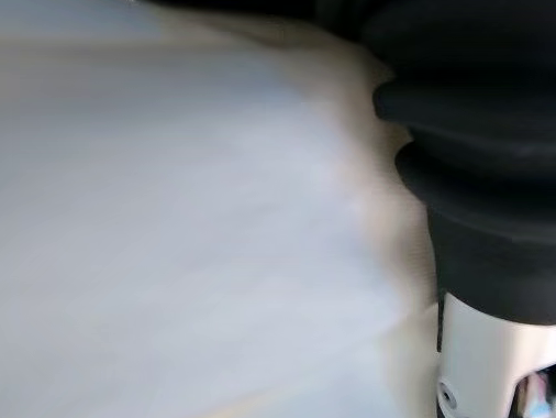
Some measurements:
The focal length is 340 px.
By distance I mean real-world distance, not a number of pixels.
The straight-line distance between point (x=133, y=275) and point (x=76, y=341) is 0.9 inches.
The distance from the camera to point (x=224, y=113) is 3.0 inches.
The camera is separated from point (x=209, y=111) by 3.0 inches.
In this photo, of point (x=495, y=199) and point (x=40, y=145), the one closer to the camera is point (x=495, y=199).
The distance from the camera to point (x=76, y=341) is 3.3 inches.
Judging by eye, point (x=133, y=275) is 3.3 inches from the camera.
